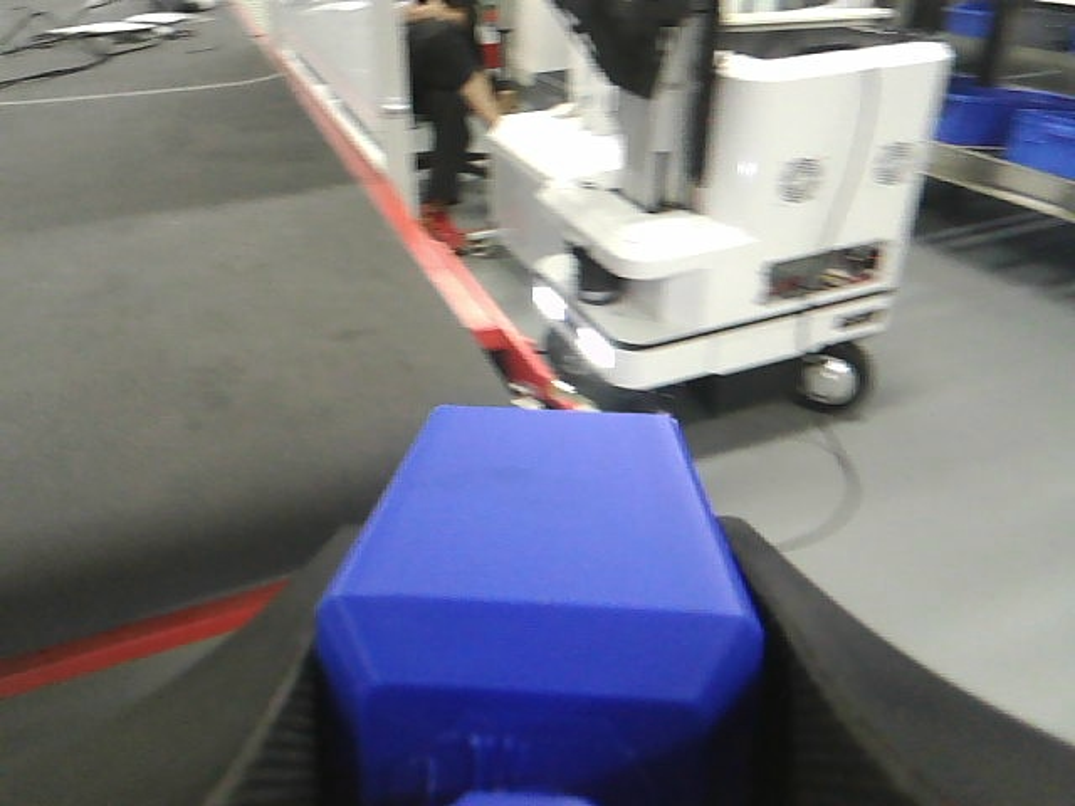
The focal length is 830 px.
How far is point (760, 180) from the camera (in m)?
1.60
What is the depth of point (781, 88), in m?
1.51
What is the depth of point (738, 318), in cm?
175.1
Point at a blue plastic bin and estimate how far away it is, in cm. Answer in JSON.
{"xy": [1043, 135], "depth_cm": 249.9}
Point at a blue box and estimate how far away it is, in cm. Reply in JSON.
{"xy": [540, 625], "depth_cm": 8.3}
